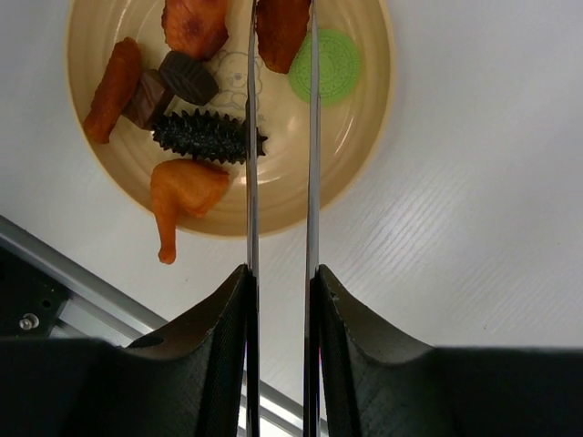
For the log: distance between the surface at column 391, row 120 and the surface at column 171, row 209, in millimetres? Looks like 154 millimetres.
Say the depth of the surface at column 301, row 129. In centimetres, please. 23.6 centimetres, roughly.
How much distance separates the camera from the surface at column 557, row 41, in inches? 8.5 inches or so.
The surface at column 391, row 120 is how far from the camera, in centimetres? The surface at column 391, row 120 sits about 23.5 centimetres away.
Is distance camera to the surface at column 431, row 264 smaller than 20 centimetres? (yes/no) no
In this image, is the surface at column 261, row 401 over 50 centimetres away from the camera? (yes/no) no
